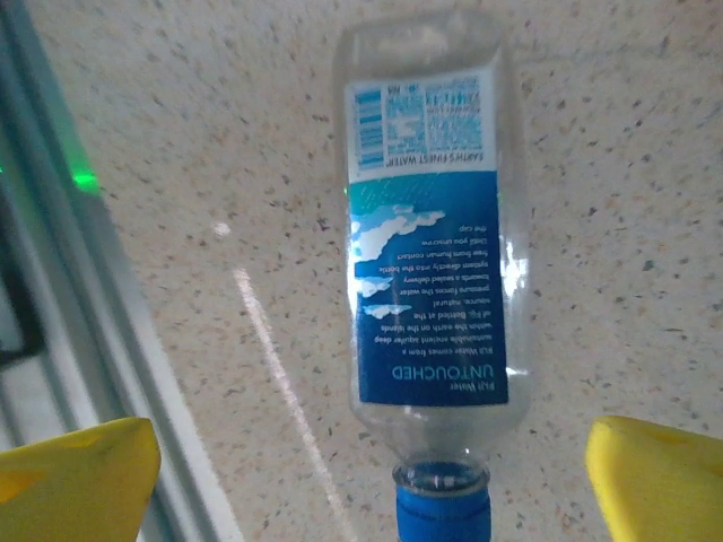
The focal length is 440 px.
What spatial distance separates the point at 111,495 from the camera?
0.257ft

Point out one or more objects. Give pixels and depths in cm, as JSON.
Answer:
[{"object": "blue-labelled bottle", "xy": [435, 260], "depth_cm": 11.6}]

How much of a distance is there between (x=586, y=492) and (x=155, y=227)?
0.202m

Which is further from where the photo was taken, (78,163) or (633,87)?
(78,163)

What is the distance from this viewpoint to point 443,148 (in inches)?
4.59

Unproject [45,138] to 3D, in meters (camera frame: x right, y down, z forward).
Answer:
(-0.156, -0.067, 0.215)

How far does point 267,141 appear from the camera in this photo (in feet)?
0.595

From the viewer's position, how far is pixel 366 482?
0.577ft

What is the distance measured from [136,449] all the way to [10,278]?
0.169 metres

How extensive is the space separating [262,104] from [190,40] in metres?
0.044

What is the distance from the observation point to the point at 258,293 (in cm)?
18.3

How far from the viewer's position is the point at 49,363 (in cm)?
20.2

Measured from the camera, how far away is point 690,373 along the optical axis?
15.6 centimetres

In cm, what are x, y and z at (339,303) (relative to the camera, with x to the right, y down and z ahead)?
(-0.9, 1.1, 17.7)

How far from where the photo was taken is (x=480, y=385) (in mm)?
115

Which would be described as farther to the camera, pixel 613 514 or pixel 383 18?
pixel 383 18

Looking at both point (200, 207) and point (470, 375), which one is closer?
point (470, 375)

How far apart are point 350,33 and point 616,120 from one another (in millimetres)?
106
